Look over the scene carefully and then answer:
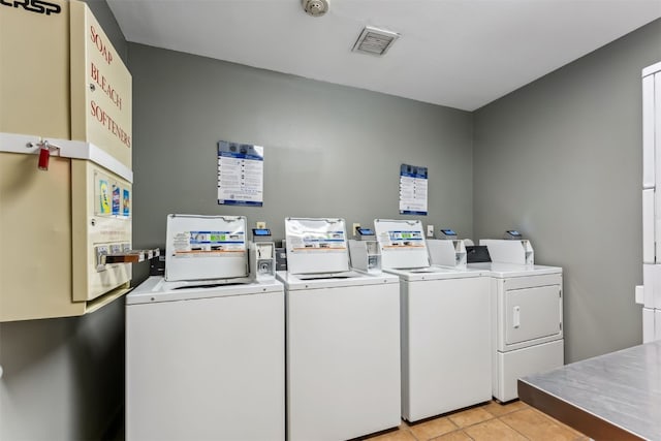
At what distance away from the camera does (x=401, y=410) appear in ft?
6.66

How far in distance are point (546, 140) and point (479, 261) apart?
1192mm

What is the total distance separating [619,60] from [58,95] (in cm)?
316

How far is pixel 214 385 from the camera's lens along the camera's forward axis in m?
1.50

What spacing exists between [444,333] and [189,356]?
161cm

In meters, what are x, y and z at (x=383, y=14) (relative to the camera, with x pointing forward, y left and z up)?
(1.83, -0.33, 1.27)

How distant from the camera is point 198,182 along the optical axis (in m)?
2.27

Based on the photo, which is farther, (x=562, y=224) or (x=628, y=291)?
(x=562, y=224)

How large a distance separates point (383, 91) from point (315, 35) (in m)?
1.02

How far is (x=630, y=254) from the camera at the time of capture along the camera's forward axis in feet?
6.55

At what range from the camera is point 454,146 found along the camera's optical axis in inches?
126

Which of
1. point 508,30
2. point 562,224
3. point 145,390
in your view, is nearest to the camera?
point 145,390

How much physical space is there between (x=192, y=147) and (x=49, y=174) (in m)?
1.47

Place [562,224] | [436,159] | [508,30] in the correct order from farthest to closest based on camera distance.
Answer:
[436,159] → [562,224] → [508,30]

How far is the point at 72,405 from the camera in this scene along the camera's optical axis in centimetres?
135

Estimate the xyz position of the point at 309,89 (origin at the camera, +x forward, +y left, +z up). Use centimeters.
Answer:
(259, 19, 115)

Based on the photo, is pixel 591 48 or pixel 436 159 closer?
pixel 591 48

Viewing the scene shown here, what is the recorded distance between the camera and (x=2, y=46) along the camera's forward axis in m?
0.83

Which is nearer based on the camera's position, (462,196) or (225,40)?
(225,40)

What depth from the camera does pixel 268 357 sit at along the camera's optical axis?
5.25 feet

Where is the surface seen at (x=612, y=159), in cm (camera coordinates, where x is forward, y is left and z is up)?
(210, -201, 43)

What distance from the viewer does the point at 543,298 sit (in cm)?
229

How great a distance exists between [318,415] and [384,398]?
44cm
